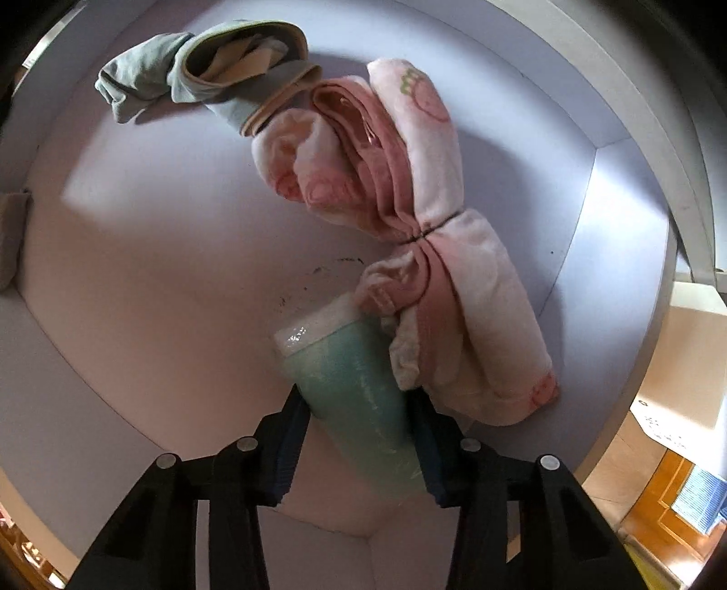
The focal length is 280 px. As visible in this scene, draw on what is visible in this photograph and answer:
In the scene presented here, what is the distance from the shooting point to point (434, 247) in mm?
89

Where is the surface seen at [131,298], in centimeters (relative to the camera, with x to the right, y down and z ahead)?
(-12.8, -0.9, 11.9)

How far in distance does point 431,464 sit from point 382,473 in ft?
0.131

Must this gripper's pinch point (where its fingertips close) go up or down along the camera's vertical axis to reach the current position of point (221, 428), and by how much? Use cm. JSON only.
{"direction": "down", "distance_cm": 2.8}

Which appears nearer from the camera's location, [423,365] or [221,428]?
[423,365]

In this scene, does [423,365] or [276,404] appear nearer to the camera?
[423,365]

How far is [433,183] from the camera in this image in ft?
0.273

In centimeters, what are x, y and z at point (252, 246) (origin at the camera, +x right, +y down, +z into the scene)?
(-5.0, -3.3, 12.3)

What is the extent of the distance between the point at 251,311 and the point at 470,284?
0.321 ft

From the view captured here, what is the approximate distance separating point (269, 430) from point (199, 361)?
0.231ft

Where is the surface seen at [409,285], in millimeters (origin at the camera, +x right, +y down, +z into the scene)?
(17, -10, 88)

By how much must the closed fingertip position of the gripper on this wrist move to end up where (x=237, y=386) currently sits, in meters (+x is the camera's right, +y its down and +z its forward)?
(-0.064, 0.001, 0.004)

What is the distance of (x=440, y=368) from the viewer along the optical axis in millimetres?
99

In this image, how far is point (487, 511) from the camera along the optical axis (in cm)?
5.2

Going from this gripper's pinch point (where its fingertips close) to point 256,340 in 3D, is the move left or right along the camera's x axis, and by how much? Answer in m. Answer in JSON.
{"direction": "left", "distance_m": 0.051}

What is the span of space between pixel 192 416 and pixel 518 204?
22.8cm

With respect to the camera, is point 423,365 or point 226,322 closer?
point 423,365

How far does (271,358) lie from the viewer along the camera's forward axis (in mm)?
132

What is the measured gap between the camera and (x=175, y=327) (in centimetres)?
12.5

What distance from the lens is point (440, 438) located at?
0.281 feet

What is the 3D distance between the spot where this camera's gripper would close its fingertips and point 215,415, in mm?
83

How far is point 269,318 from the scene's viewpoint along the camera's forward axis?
0.129m

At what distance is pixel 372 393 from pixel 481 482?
0.052 m

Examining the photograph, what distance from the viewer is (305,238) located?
0.410ft

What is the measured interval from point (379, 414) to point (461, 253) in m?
0.067
